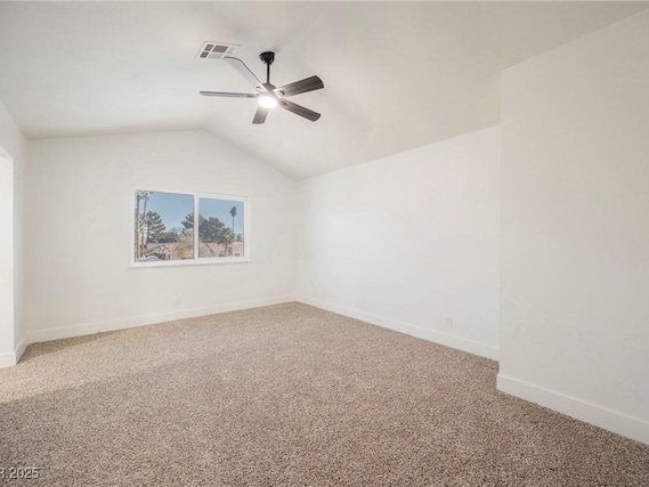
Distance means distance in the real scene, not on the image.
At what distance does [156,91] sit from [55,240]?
7.53 feet

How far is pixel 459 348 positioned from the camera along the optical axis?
3394mm

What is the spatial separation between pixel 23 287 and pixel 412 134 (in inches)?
185

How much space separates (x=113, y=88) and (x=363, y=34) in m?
2.29

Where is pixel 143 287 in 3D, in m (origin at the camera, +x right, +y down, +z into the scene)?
(-2.54, 0.63, 4.63)

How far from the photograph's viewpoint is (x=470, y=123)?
315 cm

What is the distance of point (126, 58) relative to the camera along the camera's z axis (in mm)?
2558

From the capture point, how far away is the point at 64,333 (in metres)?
4.07

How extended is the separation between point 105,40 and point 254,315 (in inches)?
148

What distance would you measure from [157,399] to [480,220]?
328 cm

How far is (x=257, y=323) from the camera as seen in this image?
15.0 feet

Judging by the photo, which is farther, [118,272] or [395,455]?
[118,272]

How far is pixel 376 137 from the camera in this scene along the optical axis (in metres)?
3.88

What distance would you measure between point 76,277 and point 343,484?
421 cm

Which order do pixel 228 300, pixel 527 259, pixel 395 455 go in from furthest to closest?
1. pixel 228 300
2. pixel 527 259
3. pixel 395 455

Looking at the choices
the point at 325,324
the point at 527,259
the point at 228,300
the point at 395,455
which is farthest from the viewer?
the point at 228,300

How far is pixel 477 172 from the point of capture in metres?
3.25

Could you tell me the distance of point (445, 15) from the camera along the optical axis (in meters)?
2.11

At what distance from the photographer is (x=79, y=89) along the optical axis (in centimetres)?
289

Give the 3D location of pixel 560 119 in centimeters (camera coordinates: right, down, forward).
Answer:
(163, -86, 213)

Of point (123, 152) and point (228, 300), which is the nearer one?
point (123, 152)

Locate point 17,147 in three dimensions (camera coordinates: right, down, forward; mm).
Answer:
(-3161, -989, 3472)

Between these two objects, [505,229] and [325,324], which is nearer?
[505,229]
